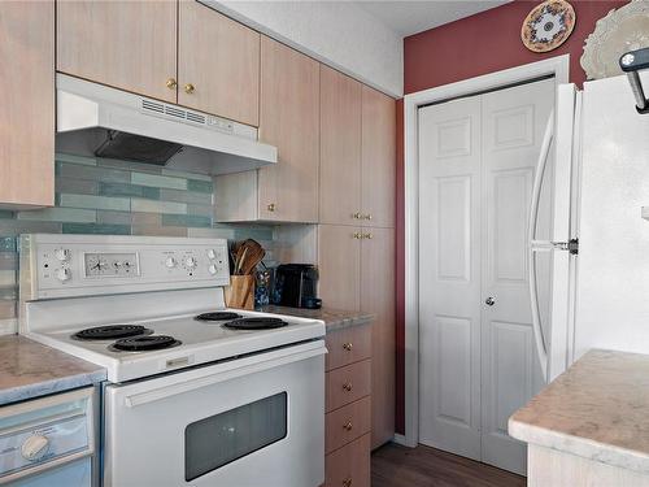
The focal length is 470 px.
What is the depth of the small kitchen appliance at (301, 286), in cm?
225.8
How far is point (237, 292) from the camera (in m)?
2.129
